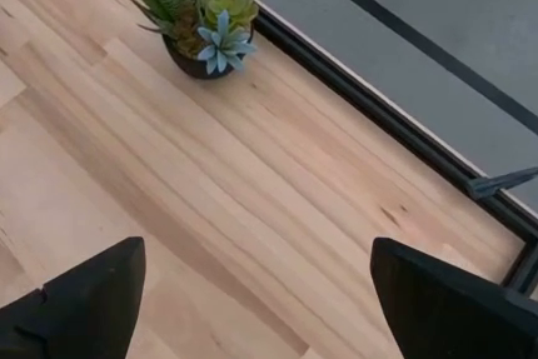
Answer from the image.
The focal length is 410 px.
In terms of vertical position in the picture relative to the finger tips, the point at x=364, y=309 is further down.
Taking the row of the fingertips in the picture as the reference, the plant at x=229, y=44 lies above it.
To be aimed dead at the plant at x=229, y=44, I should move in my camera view up.
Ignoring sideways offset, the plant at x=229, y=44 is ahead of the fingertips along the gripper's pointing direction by 13.4 inches.
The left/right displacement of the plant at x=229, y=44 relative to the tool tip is 0.2 inches to the left.
